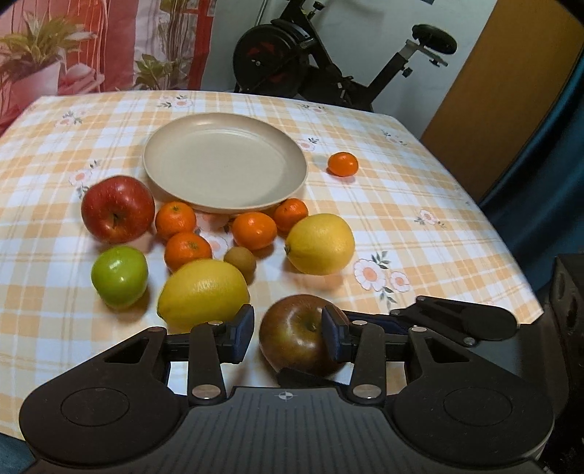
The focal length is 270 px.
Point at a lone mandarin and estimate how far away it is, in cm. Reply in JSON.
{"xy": [342, 164], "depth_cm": 35.5}
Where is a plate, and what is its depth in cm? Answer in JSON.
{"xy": [225, 171], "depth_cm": 30.8}
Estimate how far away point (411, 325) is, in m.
0.169
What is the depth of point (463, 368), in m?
0.061
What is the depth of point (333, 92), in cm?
111.0
